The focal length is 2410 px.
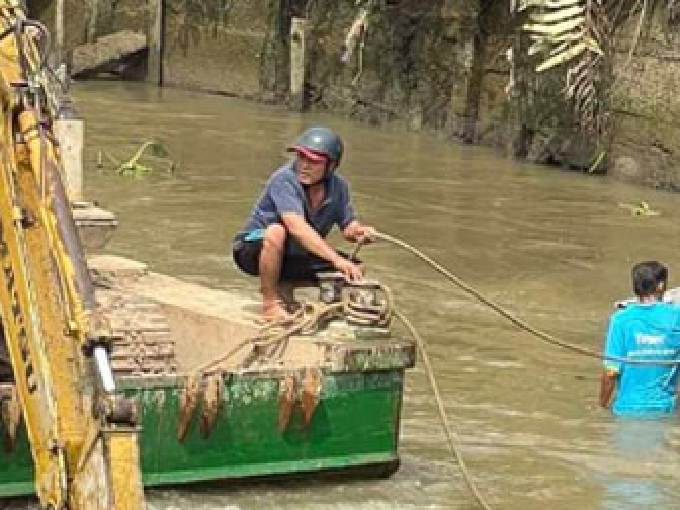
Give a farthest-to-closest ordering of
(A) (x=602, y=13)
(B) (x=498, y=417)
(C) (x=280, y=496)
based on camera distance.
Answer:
(A) (x=602, y=13) → (B) (x=498, y=417) → (C) (x=280, y=496)

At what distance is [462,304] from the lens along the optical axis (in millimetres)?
15776

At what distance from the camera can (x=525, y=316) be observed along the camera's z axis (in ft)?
51.3

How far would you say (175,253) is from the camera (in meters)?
16.8

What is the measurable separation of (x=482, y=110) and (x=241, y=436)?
12774 millimetres

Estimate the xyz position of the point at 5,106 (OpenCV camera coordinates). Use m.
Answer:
(-1.21, -0.54, 8.81)

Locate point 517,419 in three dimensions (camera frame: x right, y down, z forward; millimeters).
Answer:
(944, 879, 12812)

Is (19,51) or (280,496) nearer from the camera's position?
(19,51)

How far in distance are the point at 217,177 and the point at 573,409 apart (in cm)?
779

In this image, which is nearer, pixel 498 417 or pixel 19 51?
pixel 19 51

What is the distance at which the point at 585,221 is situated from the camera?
63.3ft

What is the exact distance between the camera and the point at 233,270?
1621 centimetres

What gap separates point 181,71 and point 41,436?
18.3 meters

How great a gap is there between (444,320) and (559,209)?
15.8ft

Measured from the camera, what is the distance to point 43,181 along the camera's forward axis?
28.5ft

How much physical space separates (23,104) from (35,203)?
0.37 meters

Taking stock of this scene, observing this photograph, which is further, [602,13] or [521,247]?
[602,13]

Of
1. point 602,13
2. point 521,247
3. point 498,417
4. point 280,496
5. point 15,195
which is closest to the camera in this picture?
point 15,195

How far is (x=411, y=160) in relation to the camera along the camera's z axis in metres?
22.1

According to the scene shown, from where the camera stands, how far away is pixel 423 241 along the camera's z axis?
18.2 m

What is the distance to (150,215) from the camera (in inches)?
723

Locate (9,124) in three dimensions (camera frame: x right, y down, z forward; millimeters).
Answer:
(-1197, -472, 8804)

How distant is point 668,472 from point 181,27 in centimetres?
1550
